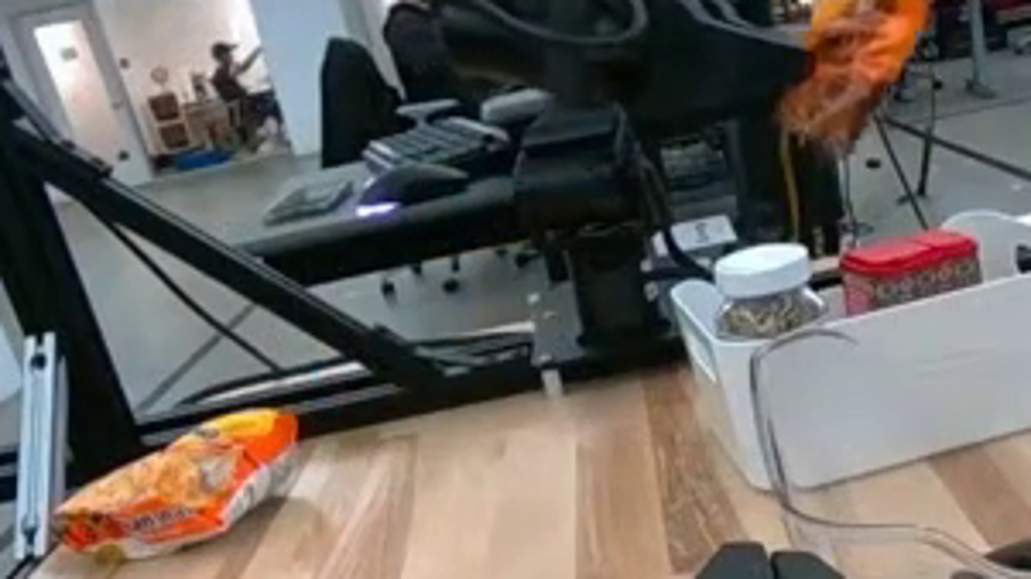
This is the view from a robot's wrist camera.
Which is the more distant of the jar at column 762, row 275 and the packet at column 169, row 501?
The packet

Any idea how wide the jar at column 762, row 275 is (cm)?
Approximately 4.0 cm

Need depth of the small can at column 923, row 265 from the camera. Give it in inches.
Approximately 23.0 in

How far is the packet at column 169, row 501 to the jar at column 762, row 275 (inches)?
Approximately 13.8 in

